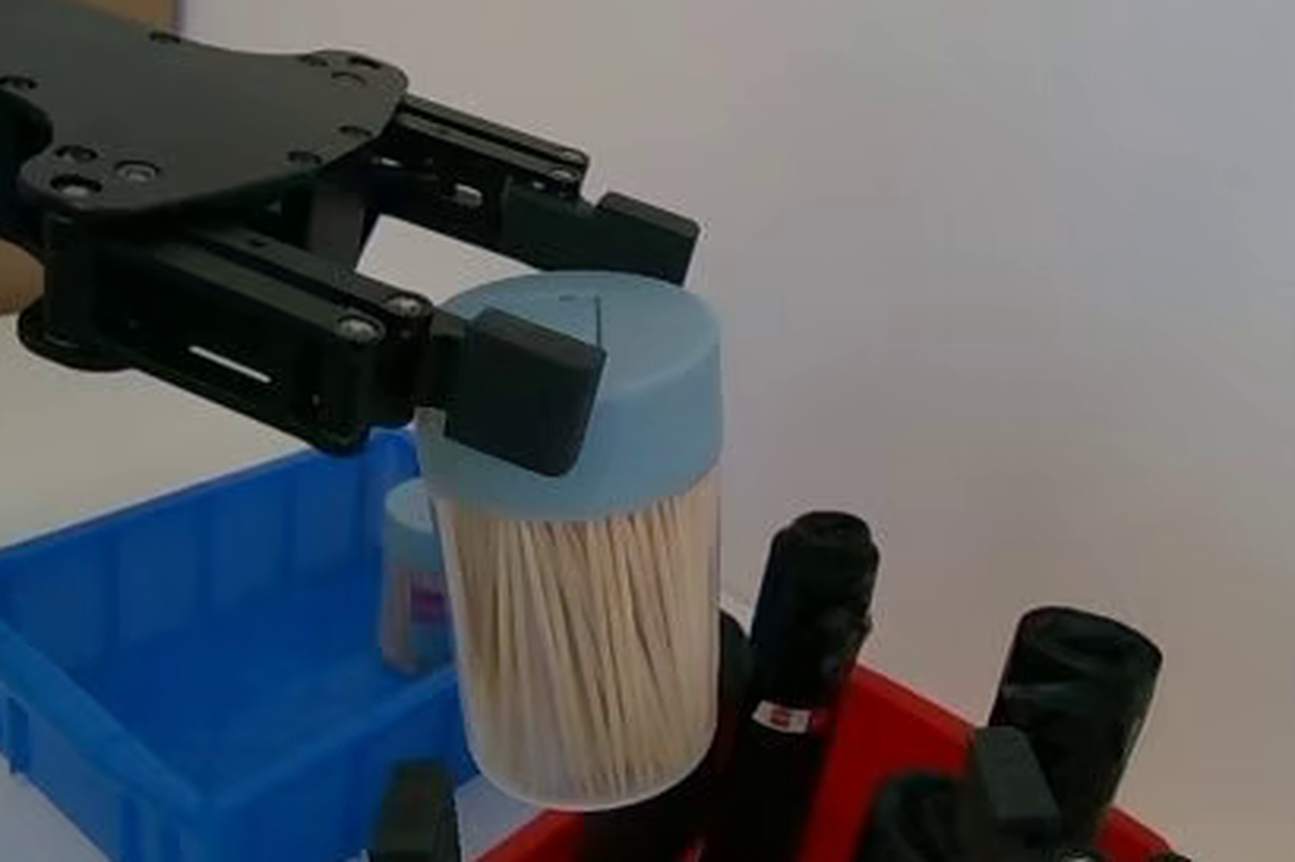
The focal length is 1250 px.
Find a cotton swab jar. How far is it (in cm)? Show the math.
Pixel: (582, 576)
Edges: (443, 539), (715, 539)
Size in the image = 715 − 443 = 272 px
Actual size ≈ 4.3 cm
Depth = focal length × actual size ÷ size in the image = 1250 × 4.3 ÷ 272 = 19.8 cm
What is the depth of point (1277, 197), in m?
0.467
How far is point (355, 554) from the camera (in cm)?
63.8
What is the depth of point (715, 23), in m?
0.600
